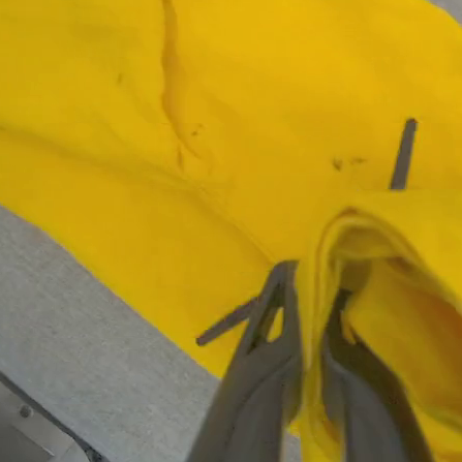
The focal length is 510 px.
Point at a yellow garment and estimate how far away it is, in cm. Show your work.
Pixel: (195, 94)
Opposite edges: (163, 332), (440, 10)
Span in pixels = √((440 − 163)² + (332 − 10)²) = 425 px
Physical span ≈ 14.1 cm
Depth = focal length × physical span ÷ span in pixels = 510 × 14.1 ÷ 425 = 16.9 cm
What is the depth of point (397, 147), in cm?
16.1
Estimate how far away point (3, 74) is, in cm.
16.3
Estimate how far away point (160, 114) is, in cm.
16.1
